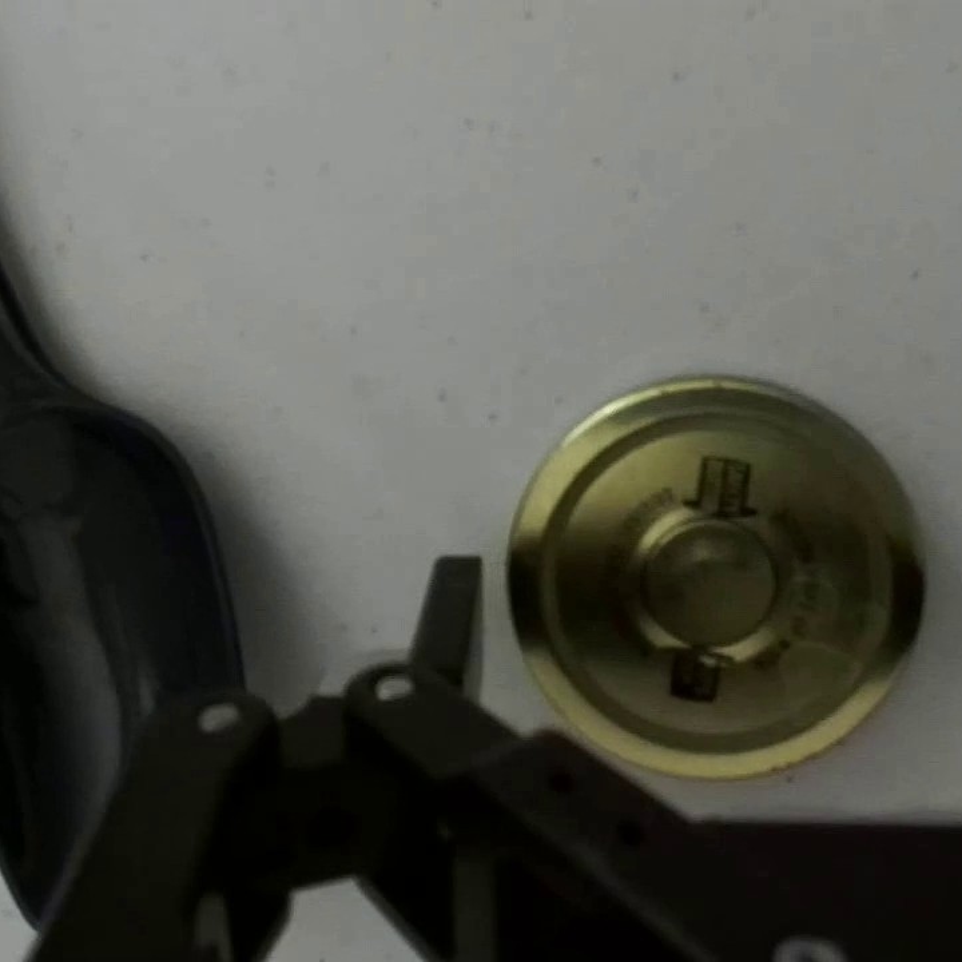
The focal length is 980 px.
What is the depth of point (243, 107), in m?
0.16
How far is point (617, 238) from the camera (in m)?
0.16
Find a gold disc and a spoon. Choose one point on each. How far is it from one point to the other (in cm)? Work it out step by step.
Gold disc: at (715, 552), depth ~ 16.0 cm
Spoon: at (74, 603), depth ~ 15.3 cm
Difference in the image plane ~ 10.1 cm
Depth difference = 16.0 - 15.3 = 0.7 cm
Distance = sqrt(difference in the image plane**2 + depth difference**2) = sqrt(10.1**2 + 0.7**2) = 10.1 cm
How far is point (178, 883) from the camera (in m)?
0.08
